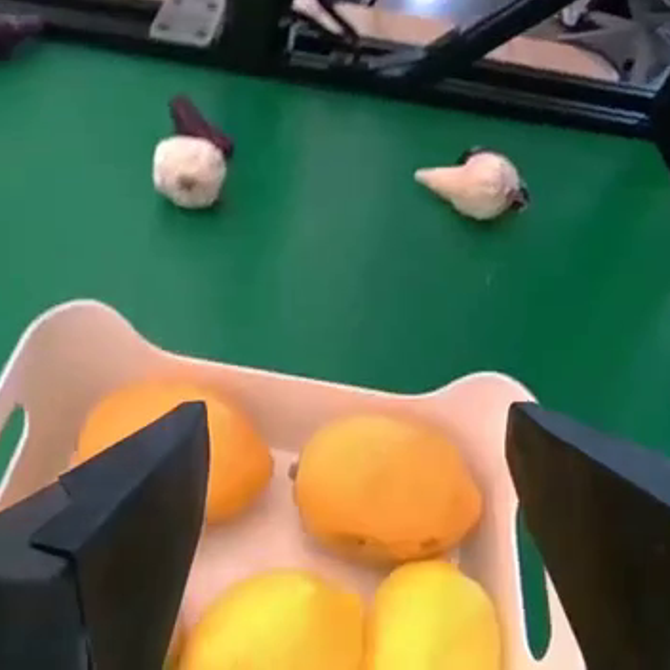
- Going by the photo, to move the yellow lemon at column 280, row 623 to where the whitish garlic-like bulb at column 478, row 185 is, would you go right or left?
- Right
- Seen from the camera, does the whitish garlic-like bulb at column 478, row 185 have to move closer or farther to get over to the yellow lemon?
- Closer
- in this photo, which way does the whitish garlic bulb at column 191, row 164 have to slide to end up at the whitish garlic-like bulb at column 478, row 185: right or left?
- Right
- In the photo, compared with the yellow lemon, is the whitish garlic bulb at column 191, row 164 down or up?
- Up
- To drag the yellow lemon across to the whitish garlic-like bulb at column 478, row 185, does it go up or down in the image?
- Up
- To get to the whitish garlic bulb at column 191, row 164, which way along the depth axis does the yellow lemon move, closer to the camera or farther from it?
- Farther
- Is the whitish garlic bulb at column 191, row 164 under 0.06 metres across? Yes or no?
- Yes
